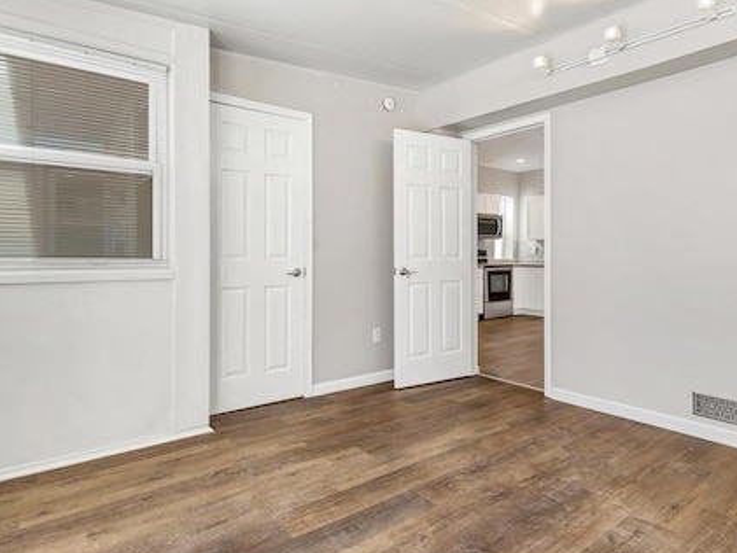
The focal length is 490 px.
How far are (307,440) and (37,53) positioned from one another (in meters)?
2.52

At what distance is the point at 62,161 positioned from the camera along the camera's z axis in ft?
8.65

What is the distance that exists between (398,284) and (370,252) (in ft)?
1.23

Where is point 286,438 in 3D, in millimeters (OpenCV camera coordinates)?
(-478, 955, 2900)

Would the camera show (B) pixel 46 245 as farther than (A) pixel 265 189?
No

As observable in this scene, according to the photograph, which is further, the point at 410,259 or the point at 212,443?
the point at 410,259

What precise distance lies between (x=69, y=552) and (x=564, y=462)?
219 centimetres

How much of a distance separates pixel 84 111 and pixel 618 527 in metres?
3.26

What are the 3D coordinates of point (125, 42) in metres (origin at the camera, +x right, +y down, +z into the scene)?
(-1.35, -1.31, 2.77)

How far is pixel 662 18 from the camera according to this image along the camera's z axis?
2593 mm

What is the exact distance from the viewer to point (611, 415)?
3.16 metres

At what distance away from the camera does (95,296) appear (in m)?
2.72

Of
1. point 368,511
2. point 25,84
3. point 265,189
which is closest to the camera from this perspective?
point 368,511

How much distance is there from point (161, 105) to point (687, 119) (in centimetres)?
310

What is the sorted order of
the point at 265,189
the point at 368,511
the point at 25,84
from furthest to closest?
the point at 265,189, the point at 25,84, the point at 368,511

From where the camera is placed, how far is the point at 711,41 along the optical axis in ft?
7.94

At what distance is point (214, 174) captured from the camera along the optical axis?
3308 mm

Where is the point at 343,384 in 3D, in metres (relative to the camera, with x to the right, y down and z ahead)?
(-0.19, 0.86, 3.90)

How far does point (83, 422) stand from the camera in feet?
8.82

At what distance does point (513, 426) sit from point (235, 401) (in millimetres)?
1882

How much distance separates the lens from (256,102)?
11.4 feet

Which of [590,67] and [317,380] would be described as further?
[317,380]

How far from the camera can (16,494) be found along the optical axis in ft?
7.60
